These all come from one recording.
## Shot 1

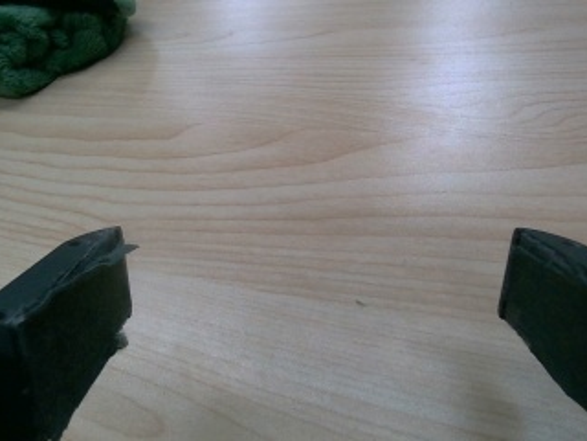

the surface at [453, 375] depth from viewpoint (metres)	0.112
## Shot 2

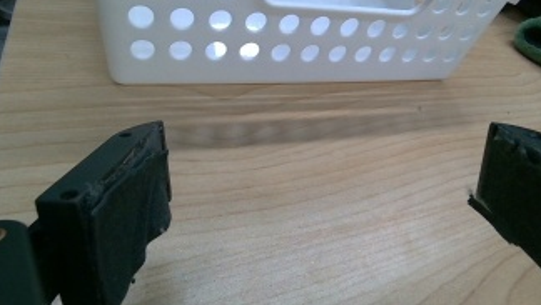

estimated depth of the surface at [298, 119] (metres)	0.172
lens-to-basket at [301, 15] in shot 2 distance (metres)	0.151
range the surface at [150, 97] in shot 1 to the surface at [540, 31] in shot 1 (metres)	0.214
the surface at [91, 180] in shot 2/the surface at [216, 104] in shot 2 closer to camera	surface at [91, 180] in shot 2
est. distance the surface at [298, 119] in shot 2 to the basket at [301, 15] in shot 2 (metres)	0.047
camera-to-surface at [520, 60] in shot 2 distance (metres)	0.266
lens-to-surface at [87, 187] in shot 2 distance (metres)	0.065
